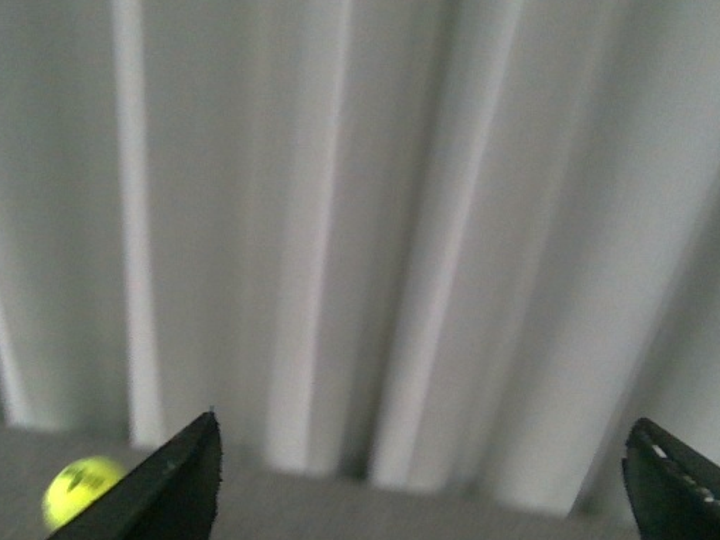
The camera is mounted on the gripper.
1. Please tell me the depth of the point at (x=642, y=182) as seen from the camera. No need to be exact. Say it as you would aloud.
Four hundred eighty-eight millimetres.
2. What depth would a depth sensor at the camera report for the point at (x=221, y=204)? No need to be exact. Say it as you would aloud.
Five hundred twenty-five millimetres.
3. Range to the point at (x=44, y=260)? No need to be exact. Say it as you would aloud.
Five hundred fifty-one millimetres.
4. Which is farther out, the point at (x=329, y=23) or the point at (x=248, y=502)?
The point at (x=248, y=502).
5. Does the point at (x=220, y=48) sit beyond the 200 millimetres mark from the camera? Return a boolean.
True
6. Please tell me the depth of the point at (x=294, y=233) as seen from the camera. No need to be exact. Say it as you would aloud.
Five hundred twenty-six millimetres.
